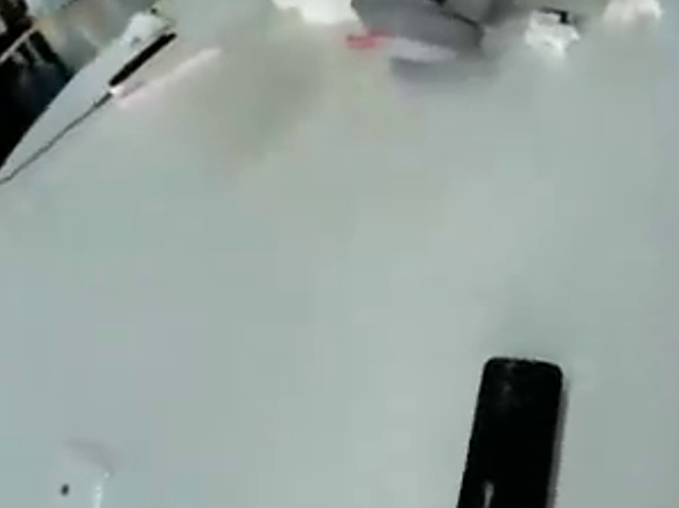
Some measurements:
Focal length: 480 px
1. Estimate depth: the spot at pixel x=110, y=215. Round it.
41 cm
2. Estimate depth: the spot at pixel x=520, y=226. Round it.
26 cm
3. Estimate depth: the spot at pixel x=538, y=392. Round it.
19 cm
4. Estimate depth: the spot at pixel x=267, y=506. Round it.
22 cm
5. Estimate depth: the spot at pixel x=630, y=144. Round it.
26 cm
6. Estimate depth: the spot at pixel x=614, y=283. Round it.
22 cm
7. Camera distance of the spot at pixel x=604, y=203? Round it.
25 cm
